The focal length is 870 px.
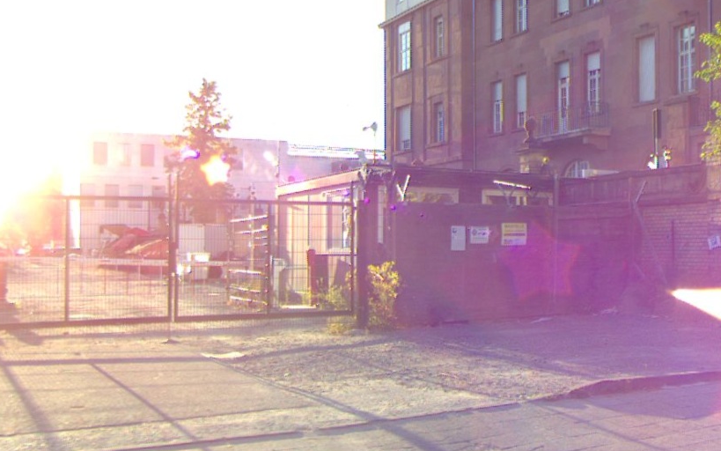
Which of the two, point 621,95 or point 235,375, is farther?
point 621,95

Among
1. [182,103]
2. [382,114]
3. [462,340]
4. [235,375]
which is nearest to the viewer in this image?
[235,375]

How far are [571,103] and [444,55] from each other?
35.5 ft

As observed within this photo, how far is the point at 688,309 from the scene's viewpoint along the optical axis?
15059 millimetres

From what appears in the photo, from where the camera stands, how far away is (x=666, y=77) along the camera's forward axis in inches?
1273

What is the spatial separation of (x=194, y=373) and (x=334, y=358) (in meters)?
1.86

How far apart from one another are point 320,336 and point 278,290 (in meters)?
4.28

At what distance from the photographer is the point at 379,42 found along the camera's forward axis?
53.5m

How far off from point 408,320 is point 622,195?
6332 mm

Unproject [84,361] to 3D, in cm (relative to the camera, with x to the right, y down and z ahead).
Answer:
(-346, 166, 1144)

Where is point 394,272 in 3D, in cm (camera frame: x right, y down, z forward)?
(62, 78, 1515)

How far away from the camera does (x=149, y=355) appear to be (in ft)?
39.6

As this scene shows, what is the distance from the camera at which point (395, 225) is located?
1517cm

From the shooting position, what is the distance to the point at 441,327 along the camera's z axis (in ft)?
49.9

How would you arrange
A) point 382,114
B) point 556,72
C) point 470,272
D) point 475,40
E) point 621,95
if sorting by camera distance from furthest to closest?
point 382,114
point 475,40
point 556,72
point 621,95
point 470,272

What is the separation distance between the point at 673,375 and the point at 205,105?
195 feet

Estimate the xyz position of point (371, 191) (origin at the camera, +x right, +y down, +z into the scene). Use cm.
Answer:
(23, -66, 1757)

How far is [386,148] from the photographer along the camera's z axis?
52.8 meters

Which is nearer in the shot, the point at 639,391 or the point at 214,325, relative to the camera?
the point at 639,391

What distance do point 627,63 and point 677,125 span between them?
20.9ft

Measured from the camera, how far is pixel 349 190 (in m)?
18.1

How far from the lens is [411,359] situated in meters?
11.1

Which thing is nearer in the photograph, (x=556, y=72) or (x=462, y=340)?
(x=462, y=340)
